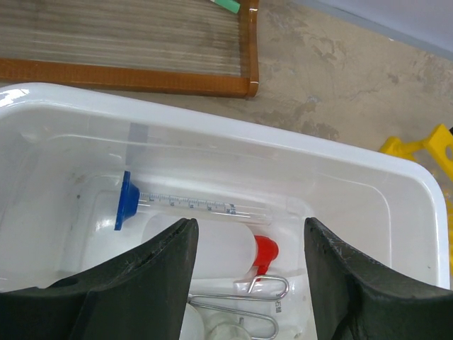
Q: If a printed copy of the photo were rotated by 180 degrees once, where would the white bin located at (x=54, y=138) be, left or right?
A: Right.
Q: Would the horizontal pixel coordinate of the centre be larger than that of the white bin located at (x=54, y=138)?
A: Yes.
